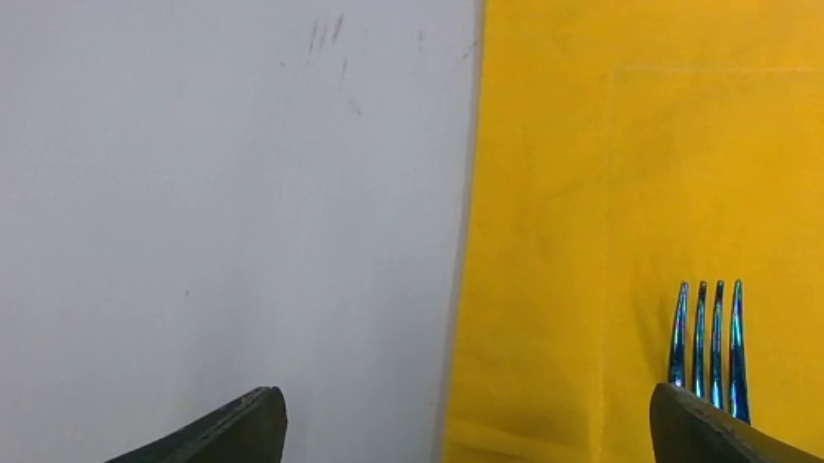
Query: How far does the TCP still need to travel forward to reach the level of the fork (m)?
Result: 0.036 m.
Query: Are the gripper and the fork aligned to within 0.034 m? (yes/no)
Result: No.
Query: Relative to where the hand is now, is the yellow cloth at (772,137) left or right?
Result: Right.
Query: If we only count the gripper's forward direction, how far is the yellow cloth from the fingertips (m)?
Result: 0.110 m.
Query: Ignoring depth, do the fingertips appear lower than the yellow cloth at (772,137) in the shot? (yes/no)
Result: Yes.
